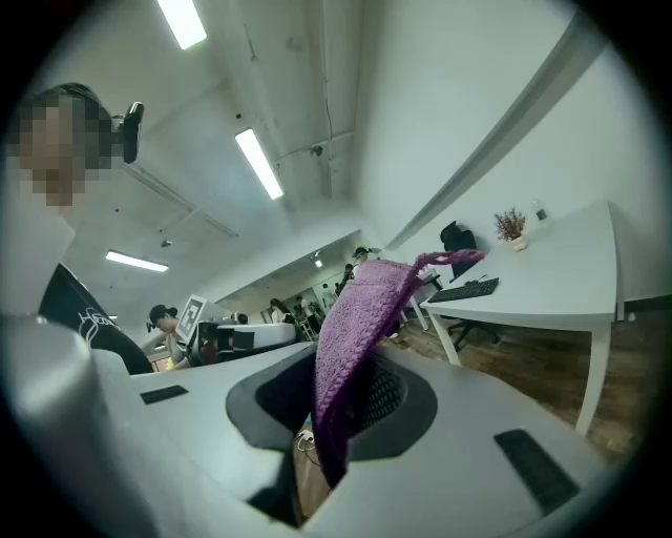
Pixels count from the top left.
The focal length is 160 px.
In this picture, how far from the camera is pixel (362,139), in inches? Around 75.3 in.
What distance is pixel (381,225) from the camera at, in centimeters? About 289.9 cm from the camera.
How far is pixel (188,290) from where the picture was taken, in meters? Roughly 3.279 m.
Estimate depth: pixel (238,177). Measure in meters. Around 2.079 m.
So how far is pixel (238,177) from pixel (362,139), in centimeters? I'd say 196.2 cm.
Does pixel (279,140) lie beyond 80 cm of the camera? Yes
